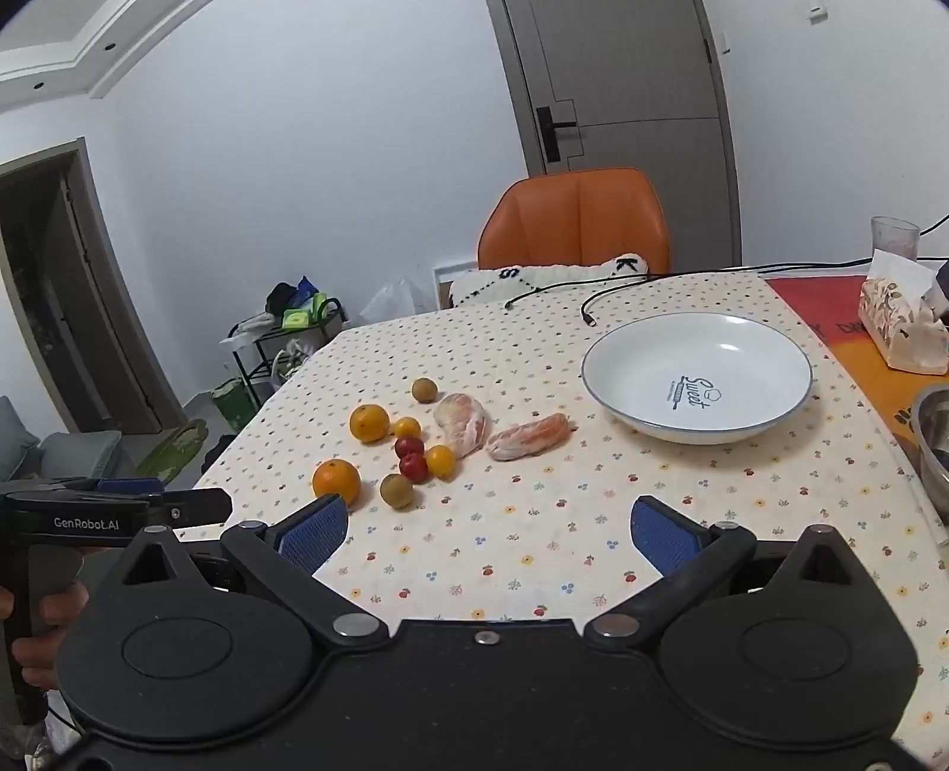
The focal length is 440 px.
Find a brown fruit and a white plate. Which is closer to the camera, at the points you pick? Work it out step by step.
Brown fruit: pixel (397, 491), depth ~ 33.1 cm
White plate: pixel (687, 378), depth ~ 39.3 cm
Comparison: 33.1 < 39.3
Closer: brown fruit
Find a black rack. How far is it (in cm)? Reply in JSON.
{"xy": [324, 322], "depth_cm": 193.8}
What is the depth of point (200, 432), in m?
2.252
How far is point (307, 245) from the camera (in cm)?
194.7
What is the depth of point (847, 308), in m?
0.446
